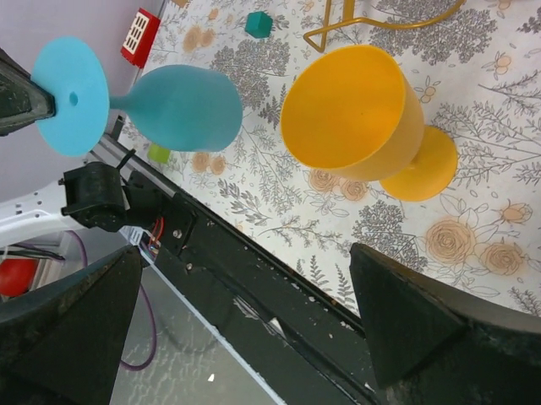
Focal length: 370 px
**How distant is the point at column 363, row 131 from the point at column 144, row 88?
Options: 18 cm | 31 cm**
18 cm

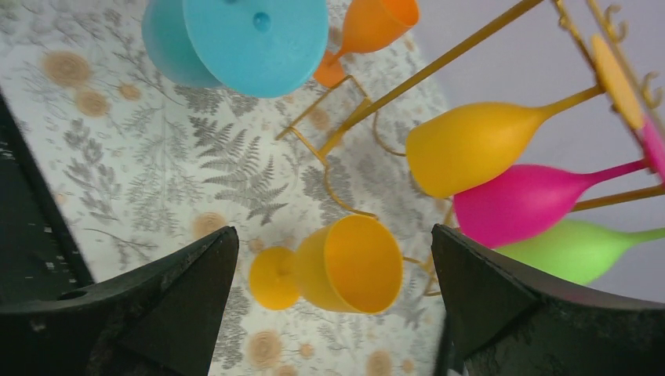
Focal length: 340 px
**How distant is the point at column 78, row 127 from the point at column 528, row 209?
Options: 11 cm | 22 cm | 44 cm | 5 cm**
44 cm

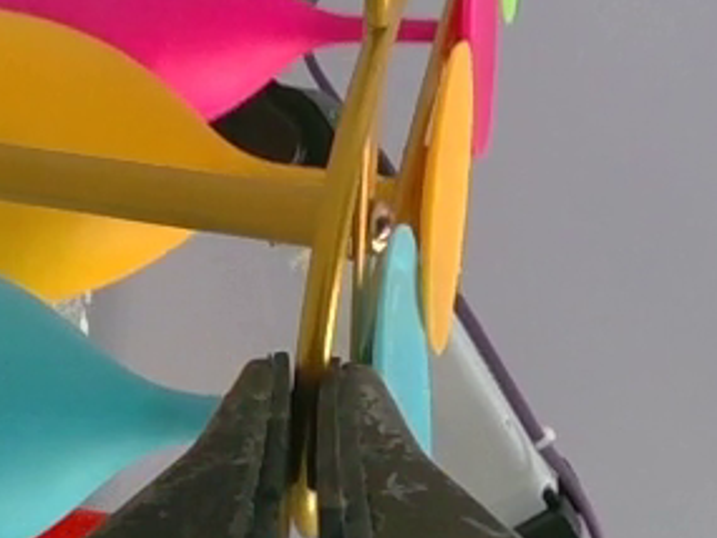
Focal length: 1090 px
**How distant is the point at column 132, row 187 from the point at column 461, row 516?
Options: 4 cm | 8 cm | 2 cm**
8 cm

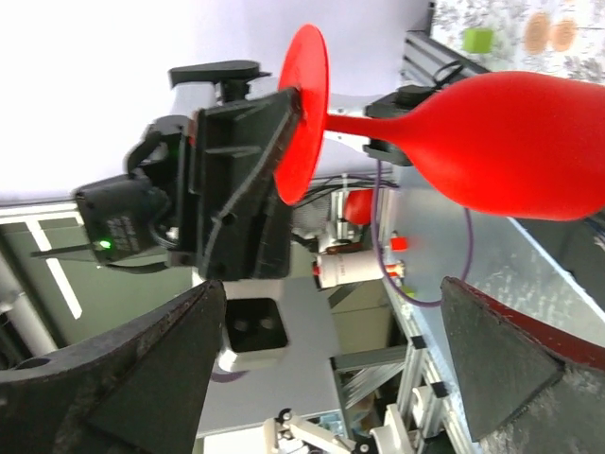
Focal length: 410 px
**How distant is the point at column 560, row 352 from the point at column 537, row 226?
Options: 343 cm | 168 cm | 41 cm | 83 cm**
41 cm

